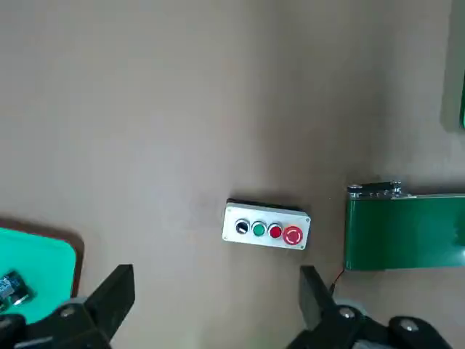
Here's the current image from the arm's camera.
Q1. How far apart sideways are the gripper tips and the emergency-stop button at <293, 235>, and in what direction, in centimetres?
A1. Right by 11.7 cm.

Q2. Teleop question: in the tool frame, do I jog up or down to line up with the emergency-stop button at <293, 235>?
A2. Down.

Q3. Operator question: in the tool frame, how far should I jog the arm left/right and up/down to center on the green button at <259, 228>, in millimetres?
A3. Right by 51 mm and down by 97 mm.

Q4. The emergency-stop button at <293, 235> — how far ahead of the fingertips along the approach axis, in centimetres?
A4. 38.1 cm.

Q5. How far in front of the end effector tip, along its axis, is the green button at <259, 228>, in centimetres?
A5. 38.8 cm.

